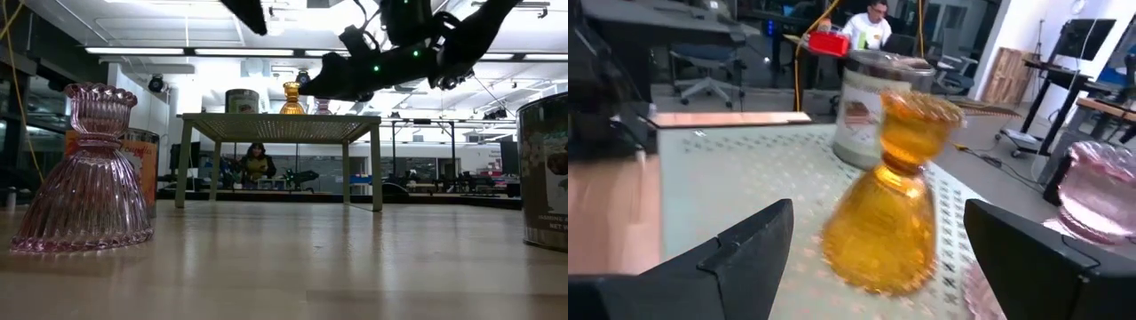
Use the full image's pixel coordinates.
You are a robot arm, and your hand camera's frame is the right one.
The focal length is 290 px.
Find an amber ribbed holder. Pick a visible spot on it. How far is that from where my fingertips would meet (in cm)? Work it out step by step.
Where the fingertips would meet: at (887, 211), depth ≈ 10.9 cm
Amber ribbed holder: at (884, 217), depth ≈ 14.6 cm
Ahead = object depth - fingertip depth = 14.6 - 10.9 = 3.7 cm
Right of the fingertips ≈ 0.2 cm
Down from the fingertips ≈ 1.0 cm
Total distance = sqrt(ahead^2 + right^2 + down^2) = sqrt(3.7^2 + 0.2^2 + 1.0^2) = 3.8 cm
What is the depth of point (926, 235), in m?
0.15
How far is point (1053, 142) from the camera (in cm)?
311.0
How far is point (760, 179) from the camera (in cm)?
21.1
